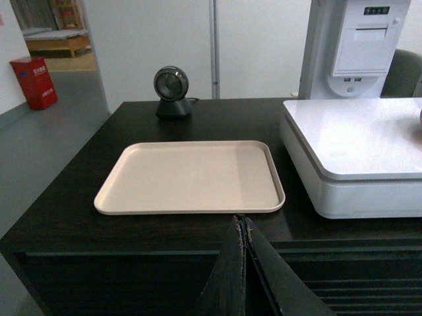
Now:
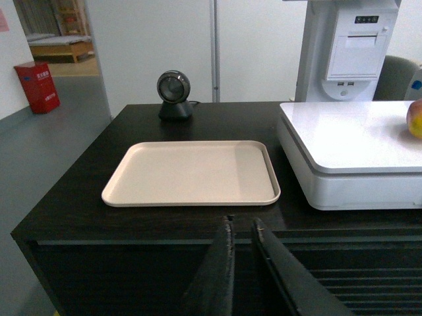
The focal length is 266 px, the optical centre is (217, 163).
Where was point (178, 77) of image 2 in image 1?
[176, 73]
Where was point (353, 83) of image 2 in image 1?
[360, 79]
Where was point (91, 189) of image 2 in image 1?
[84, 195]
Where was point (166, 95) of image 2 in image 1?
[163, 92]
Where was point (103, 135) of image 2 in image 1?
[98, 135]
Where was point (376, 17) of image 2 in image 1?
[387, 8]
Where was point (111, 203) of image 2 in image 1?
[104, 211]
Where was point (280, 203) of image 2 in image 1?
[285, 211]
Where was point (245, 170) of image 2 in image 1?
[247, 173]
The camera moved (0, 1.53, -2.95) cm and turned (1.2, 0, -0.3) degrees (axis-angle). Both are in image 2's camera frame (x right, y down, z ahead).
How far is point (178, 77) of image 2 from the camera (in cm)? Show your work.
In image 1: (176, 73)
Lens distortion: small
With the camera's turn undone = (176, 73) rotated by (-1.2, 0, 0.3) degrees = (177, 79)
Shift in y = 79 - 77 = 2 px, too small to triangulate
Depth ≈ 71.7 cm
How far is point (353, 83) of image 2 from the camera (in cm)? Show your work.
In image 1: (360, 79)
Lens distortion: small
With the camera's turn undone = (360, 79) rotated by (-1.2, 0, 0.3) degrees = (360, 86)
Shift in x = 360 - 353 = 7 px, too small to triangulate
Depth ≈ 63.5 cm
